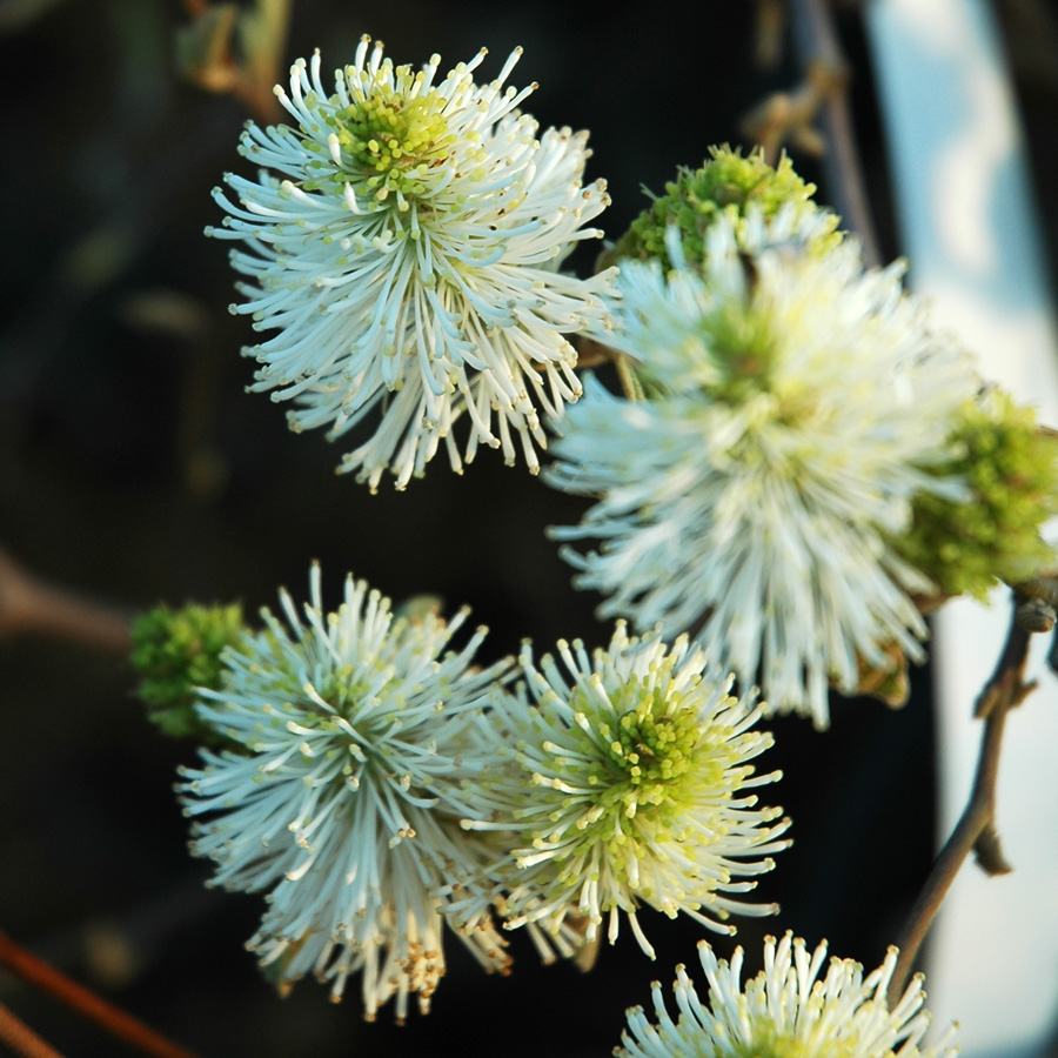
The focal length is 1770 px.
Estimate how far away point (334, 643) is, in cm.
15.3
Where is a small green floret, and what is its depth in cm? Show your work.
Position in the image: (715, 200)
Endpoints: (618, 240), (811, 183)
Size in pixels = sqrt((811 - 618)**2 + (240 - 183)**2) = 201 px
Actual size ~ 1.5 cm
Distance = focal length * actual size / size in pixels = 1770 * 1.5 / 201 = 13.2 cm
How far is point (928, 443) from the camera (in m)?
0.117
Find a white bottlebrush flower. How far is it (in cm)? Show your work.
Position in the image: (768, 460)
Endpoints: (768, 703), (778, 223)
Size in pixels = sqrt((778 - 768)**2 + (703 - 223)**2) = 480 px
Actual size ~ 3.2 cm
Distance = focal length * actual size / size in pixels = 1770 * 3.2 / 480 = 11.8 cm
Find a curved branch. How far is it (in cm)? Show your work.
Position in the image: (977, 805)
Endpoints: (892, 1003), (1016, 594)
Size in pixels = sqrt((1016 - 892)**2 + (1003 - 594)**2) = 427 px
Actual size ~ 3.6 cm
Distance = focal length * actual size / size in pixels = 1770 * 3.6 / 427 = 14.9 cm
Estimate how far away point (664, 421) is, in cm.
11.7
